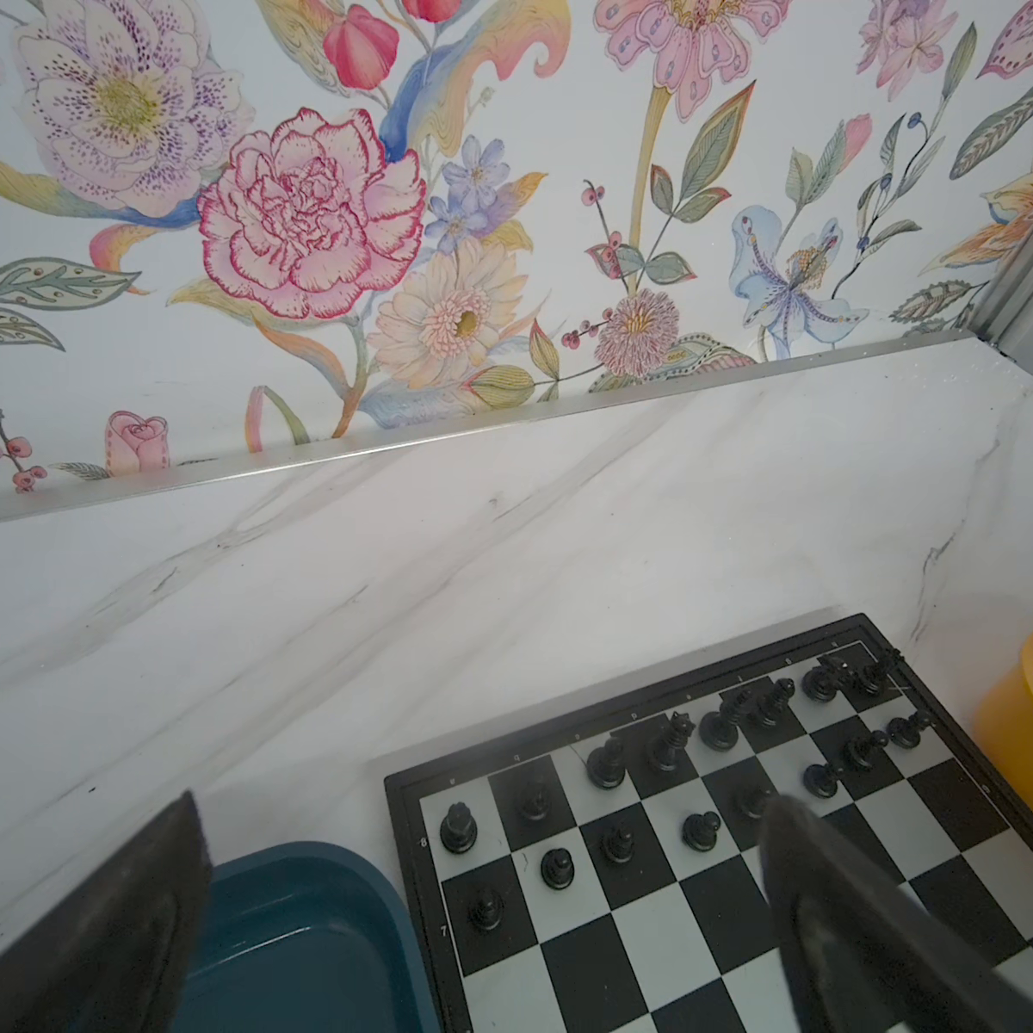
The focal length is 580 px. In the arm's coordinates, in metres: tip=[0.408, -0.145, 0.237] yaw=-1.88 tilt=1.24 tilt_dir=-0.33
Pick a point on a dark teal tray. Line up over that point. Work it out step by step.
Dark teal tray: at (306, 959)
Spot straight below the gripper: (456, 1002)
Gap right in the image: about -0.067 m
Gap up in the image: about 0.015 m
Image right, in the arm's axes = (cos(yaw), sin(yaw)) = (cos(-1.88), sin(-1.88)) = (-0.304, -0.953)
Image up, in the arm's axes = (-sin(yaw), cos(yaw)) = (0.953, -0.304)
Move = gap right * image right + gap up * image up = -0.067 * (-0.304, -0.953) + 0.015 * (0.953, -0.304) = (0.035, 0.059) m
New position = tip + move = (0.408, -0.145) + (0.035, 0.059) = (0.443, -0.086) m
Distance to move = sqrt(0.035^2 + 0.059^2) = 0.069 m
Already lined up (within 0.02 m)? 0.069 >= 0.02, so no
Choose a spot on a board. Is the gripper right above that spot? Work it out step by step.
Board: at (645, 949)
Spot straight below the gripper: (456, 1002)
Gap right in the image: about 0.084 m
Gap up in the image: about 0.016 m
Image right, in the arm's axes = (cos(yaw), sin(yaw)) = (cos(-1.88), sin(-1.88)) = (-0.304, -0.953)
Image up, in the arm's axes = (-sin(yaw), cos(yaw)) = (0.953, -0.304)
Move = gap right * image right + gap up * image up = 0.084 * (-0.304, -0.953) + 0.016 * (0.953, -0.304) = (-0.010, -0.085) m
New position = tip + move = (0.408, -0.145) + (-0.010, -0.085) = (0.398, -0.230) m
Distance to move = sqrt((-0.010)^2 + (-0.085)^2) = 0.086 m
Lined up (within 0.02 m)? 0.086 >= 0.02, so no
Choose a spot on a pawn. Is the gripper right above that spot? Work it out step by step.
Pawn: at (702, 826)
Spot straight below the gripper: (456, 1002)
Gap right in the image: about 0.116 m
Gap up in the image: about 0.058 m
Image right, in the arm's axes = (cos(yaw), sin(yaw)) = (cos(-1.88), sin(-1.88)) = (-0.304, -0.953)
Image up, in the arm's axes = (-sin(yaw), cos(yaw)) = (0.953, -0.304)
Move = gap right * image right + gap up * image up = 0.116 * (-0.304, -0.953) + 0.058 * (0.953, -0.304) = (0.020, -0.128) m
New position = tip + move = (0.408, -0.145) + (0.020, -0.128) = (0.428, -0.273) m
Distance to move = sqrt(0.020^2 + (-0.128)^2) = 0.130 m
Lined up (within 0.02 m)? 0.130 >= 0.02, so no
